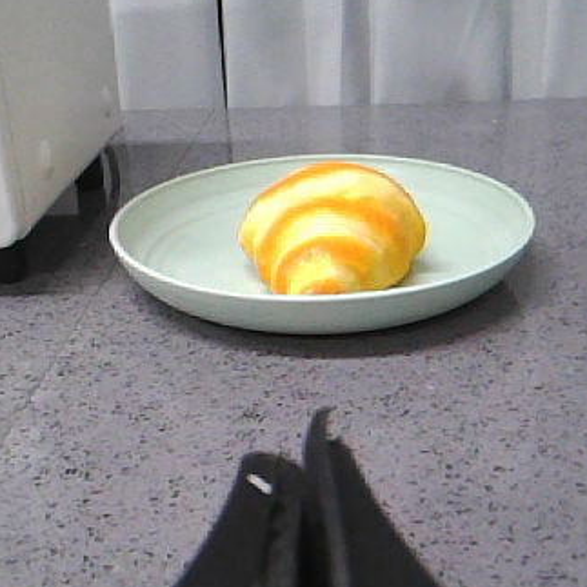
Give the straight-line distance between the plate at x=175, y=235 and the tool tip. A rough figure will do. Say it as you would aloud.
thirty-five centimetres
